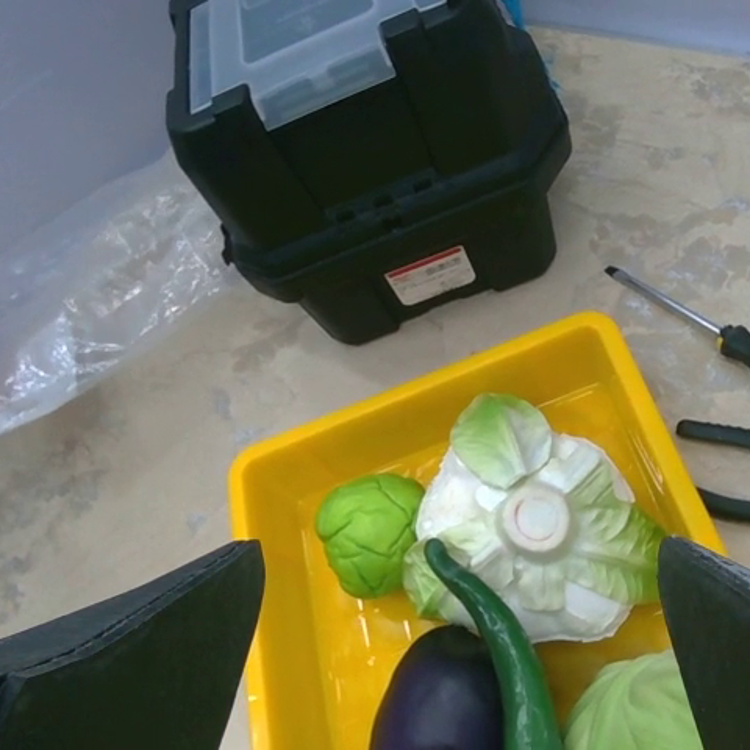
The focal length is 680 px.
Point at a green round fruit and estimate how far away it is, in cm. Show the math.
Position in the image: (367, 508)
Opposite edges: (352, 594), (376, 475)
Apparent size = √((376 − 352)² + (594 − 475)²) = 121 px
True size ≈ 6.6 cm
Depth = focal length × true size / apparent size = 680 × 6.6 / 121 = 37.1 cm
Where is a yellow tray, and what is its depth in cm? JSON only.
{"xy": [330, 636], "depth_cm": 40.5}
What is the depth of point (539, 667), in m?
0.290
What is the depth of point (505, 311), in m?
0.486
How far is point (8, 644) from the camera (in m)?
0.079
